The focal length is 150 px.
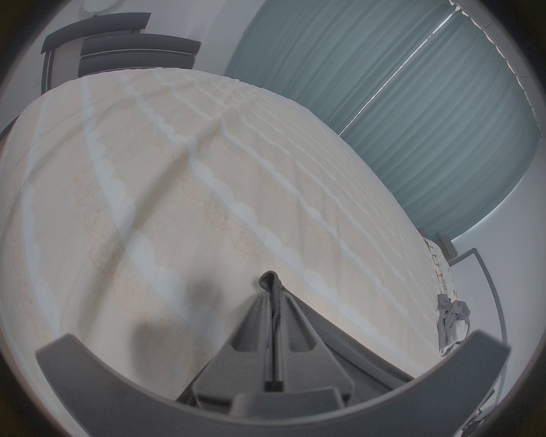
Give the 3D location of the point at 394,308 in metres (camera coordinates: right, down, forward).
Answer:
(0.191, 0.140, 0.166)

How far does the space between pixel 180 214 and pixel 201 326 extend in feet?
0.237

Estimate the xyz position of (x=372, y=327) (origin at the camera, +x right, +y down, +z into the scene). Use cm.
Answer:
(11.4, 12.4, 12.4)

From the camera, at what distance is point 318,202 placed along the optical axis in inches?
7.69

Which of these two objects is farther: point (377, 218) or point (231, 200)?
point (377, 218)

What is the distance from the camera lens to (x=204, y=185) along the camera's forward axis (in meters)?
0.114

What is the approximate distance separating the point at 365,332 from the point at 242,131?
300mm

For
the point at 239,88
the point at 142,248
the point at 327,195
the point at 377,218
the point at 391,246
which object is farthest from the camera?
the point at 239,88

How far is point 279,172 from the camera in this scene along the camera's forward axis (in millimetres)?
183

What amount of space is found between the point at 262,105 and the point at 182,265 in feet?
1.429

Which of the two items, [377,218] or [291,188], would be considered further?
[377,218]

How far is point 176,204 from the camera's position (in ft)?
0.306

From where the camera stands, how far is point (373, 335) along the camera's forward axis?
4.65 inches

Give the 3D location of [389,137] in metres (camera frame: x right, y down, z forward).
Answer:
(1.037, -0.722, 0.991)

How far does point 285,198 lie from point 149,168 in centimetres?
13.1

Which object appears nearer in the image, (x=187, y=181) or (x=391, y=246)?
(x=187, y=181)

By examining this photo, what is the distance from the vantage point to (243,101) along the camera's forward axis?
283mm

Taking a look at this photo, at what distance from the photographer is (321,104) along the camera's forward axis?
1.148 metres

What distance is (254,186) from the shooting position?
0.474ft

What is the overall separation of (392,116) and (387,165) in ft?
1.478

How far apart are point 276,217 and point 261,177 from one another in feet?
0.163

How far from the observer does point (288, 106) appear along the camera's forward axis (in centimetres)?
57.8

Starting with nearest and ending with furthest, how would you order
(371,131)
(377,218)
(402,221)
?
(377,218)
(402,221)
(371,131)
